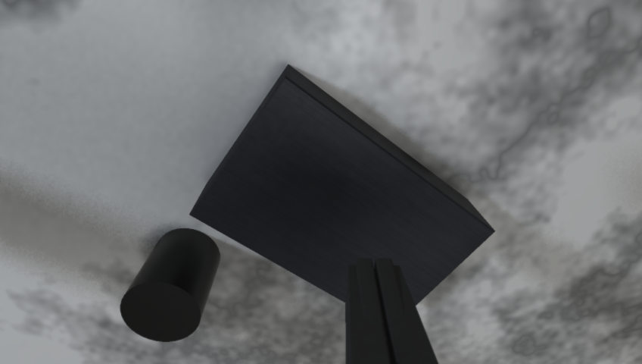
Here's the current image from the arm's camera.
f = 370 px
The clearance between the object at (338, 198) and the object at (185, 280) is 2.8 cm.
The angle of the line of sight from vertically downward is 25 deg.
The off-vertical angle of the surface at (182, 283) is 0 deg.
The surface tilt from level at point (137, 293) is 0 deg.
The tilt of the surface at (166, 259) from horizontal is 90 deg.
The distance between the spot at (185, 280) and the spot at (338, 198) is 8.2 cm.
